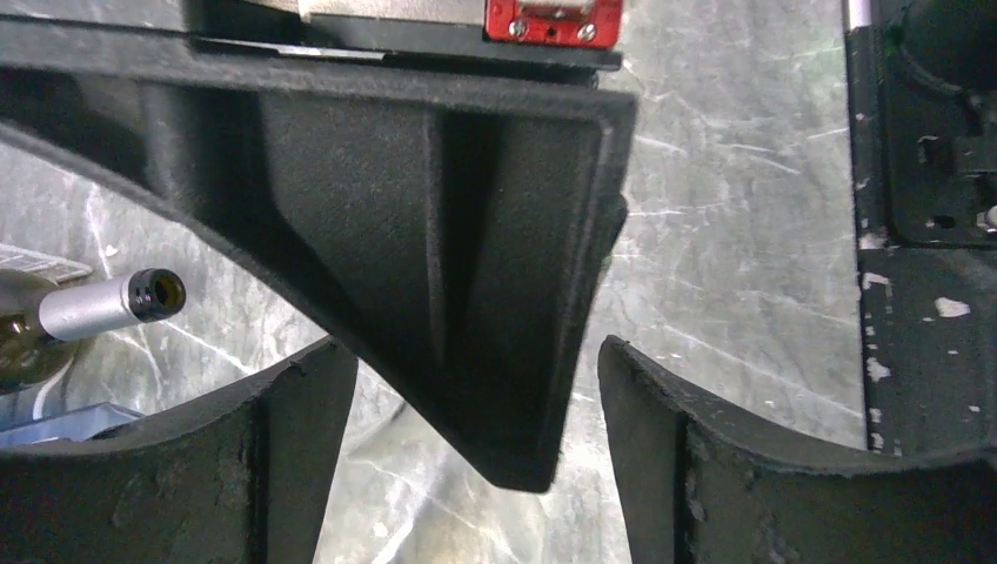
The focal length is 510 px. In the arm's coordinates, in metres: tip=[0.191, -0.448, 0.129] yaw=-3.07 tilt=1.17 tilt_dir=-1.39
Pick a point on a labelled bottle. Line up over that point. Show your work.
Labelled bottle: at (49, 316)
Spot straight below the gripper: (476, 344)
Error right in the picture: about -0.258 m
Error up in the picture: about 0.031 m
Picture right, in the arm's axes = (cos(yaw), sin(yaw)) = (cos(-3.07), sin(-3.07)) = (-0.997, -0.072)
Picture up, in the arm's axes = (-sin(yaw), cos(yaw)) = (0.072, -0.997)
Move = error right * picture right + error up * picture up = -0.258 * (-0.997, -0.072) + 0.031 * (0.072, -0.997) = (0.259, -0.012) m
Target = tip + move = (0.191, -0.448) + (0.259, -0.012) = (0.450, -0.460) m
Distance to move = sqrt(0.259^2 + (-0.012)^2) = 0.259 m
Lined up to begin with (within 0.02 m)? 0.259 >= 0.02, so no
